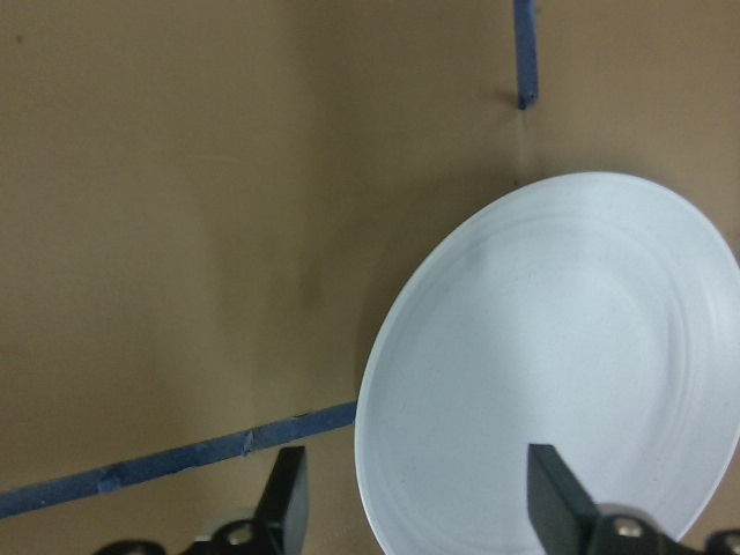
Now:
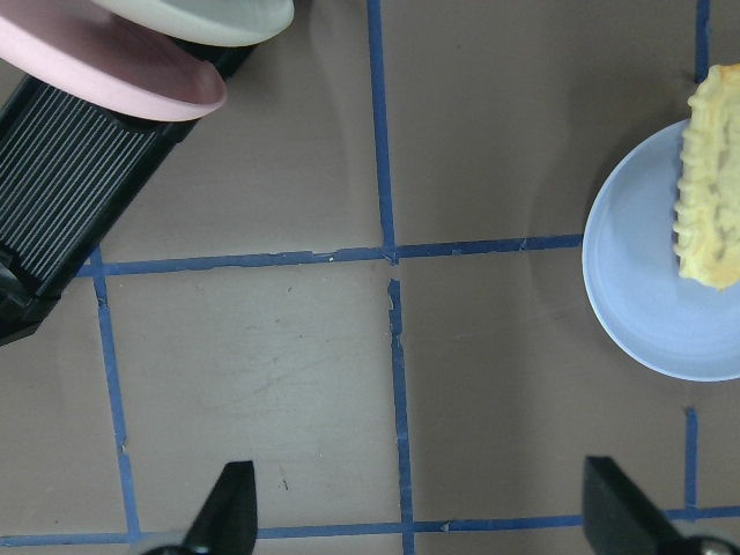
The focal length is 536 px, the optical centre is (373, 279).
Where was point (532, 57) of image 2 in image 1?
[204, 63]
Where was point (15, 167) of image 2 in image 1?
out of view
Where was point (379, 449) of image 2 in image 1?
out of view
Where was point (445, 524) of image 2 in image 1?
out of view
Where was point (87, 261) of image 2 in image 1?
out of view
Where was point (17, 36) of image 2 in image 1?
out of view
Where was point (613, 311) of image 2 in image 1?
[424, 525]
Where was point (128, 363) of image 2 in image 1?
out of view
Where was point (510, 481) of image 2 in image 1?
out of view
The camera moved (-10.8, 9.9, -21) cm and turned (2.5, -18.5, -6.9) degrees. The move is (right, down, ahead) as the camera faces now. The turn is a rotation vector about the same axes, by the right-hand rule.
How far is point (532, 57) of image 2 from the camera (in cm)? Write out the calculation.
Match in image 1: (204, 63)
Lens distortion: small
Corrected for the turn = (204, 63) rotated by (-2.5, 18.5, 6.9) degrees = (407, 90)
Shift in x = 407 - 532 = -125 px
Pixels from centre = 407 - 373 = 34 px
Depth = (focal length · move right - pixels from centre · move ahead) / shift = (536 · (-10.8) - 34 · (-21)) / (-125) = (-5788.8 - (-714)) / (-125) = -5074.8 / (-125) = 40.6 cm
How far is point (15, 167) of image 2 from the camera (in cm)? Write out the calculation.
Match in image 1: out of view, so can't triangulate
Estimated depth ≈ 40.1 cm
